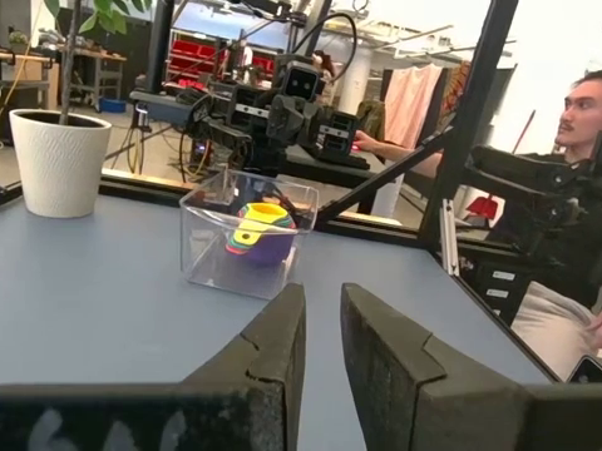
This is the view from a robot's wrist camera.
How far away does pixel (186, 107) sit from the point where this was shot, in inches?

44.5 inches

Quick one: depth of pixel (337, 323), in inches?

19.0 inches

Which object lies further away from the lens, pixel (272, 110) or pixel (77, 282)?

Pixel (272, 110)

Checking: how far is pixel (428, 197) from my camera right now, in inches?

31.4 inches

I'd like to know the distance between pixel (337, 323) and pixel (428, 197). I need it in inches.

16.2 inches

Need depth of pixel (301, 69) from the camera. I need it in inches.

23.3 inches

